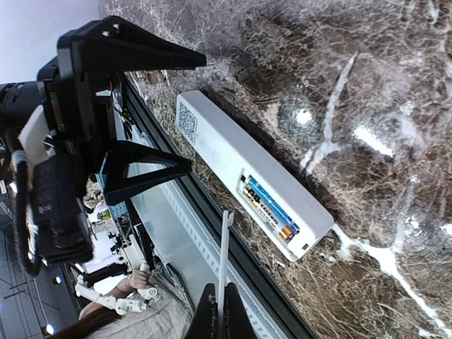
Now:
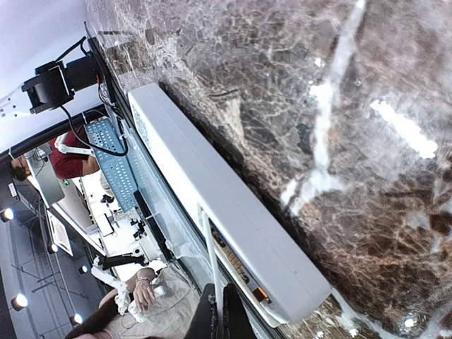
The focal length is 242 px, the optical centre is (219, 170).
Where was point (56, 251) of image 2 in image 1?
[31, 258]
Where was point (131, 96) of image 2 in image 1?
[181, 98]
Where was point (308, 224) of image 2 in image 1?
[318, 178]
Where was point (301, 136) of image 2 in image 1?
[316, 123]
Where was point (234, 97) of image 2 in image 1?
[275, 102]
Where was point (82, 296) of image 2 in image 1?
[54, 307]
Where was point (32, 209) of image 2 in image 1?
[10, 214]
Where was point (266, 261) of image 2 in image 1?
[294, 200]
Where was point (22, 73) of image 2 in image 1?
[31, 72]
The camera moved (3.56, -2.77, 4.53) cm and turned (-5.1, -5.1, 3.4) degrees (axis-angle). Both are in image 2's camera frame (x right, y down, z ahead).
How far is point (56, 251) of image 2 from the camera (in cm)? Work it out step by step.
In image 1: (31, 258)
Lens distortion: too large to triangulate
Depth by eye: about 439.5 cm
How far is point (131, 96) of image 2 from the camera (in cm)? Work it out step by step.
In image 1: (181, 98)
Lens distortion: too large to triangulate
Depth by eye: about 13.4 cm
